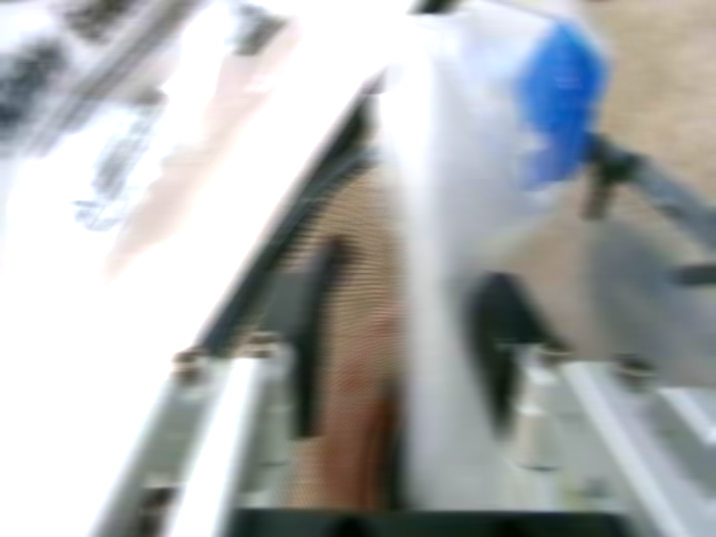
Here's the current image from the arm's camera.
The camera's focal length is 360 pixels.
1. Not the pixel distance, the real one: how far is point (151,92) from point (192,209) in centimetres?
11.4
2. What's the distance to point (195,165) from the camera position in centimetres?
37.3
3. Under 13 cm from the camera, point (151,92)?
No
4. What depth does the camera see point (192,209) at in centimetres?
39.3
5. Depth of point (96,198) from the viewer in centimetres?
28.8
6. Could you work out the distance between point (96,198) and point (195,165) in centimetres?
10.2
